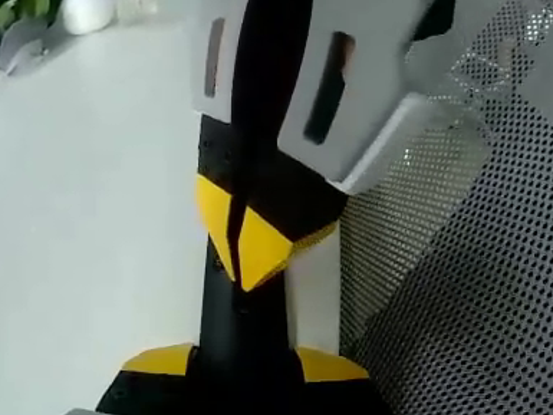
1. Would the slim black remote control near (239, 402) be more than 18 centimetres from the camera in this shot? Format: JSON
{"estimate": false}
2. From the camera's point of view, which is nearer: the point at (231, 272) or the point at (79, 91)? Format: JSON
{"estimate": "point at (231, 272)"}
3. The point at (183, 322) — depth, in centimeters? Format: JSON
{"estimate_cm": 13.9}
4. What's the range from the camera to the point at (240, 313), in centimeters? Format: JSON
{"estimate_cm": 12.7}
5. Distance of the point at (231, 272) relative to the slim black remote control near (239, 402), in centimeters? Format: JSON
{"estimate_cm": 5.8}
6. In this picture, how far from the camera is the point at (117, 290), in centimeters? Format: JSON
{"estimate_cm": 14.4}
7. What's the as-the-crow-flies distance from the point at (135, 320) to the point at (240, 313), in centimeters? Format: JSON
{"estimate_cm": 5.8}
